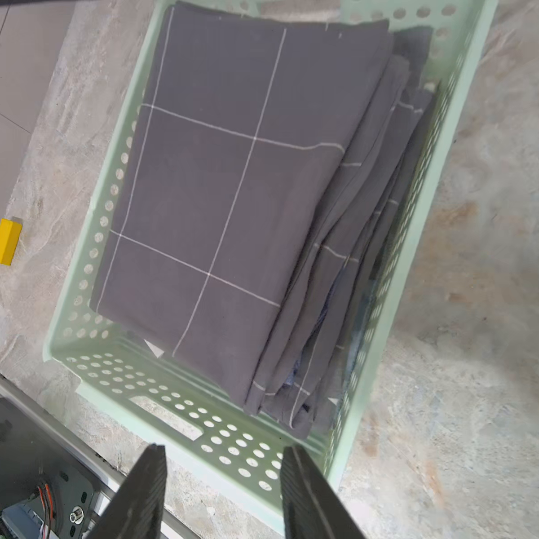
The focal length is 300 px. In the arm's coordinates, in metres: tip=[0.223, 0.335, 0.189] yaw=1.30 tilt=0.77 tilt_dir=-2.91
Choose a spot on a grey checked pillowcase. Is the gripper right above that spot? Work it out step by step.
Grey checked pillowcase: at (225, 187)
Spot straight below the gripper: (303, 394)
Offset right in the picture ≈ -0.045 m
Offset up in the picture ≈ 0.134 m
Picture right, in the arm's axes = (cos(yaw), sin(yaw)) = (cos(1.30), sin(1.30)) = (0.267, 0.964)
Picture up, in the arm's axes = (-sin(yaw), cos(yaw)) = (-0.964, 0.267)
Move = offset right * picture right + offset up * picture up = -0.045 * (0.267, 0.964) + 0.134 * (-0.964, 0.267) = (-0.141, -0.008) m
Target = tip + move = (0.223, 0.335) + (-0.141, -0.008) = (0.082, 0.327) m
Length of the move = sqrt((-0.141)^2 + (-0.008)^2) = 0.141 m
Lined up (within 0.02 m)? 0.141 >= 0.02, so no
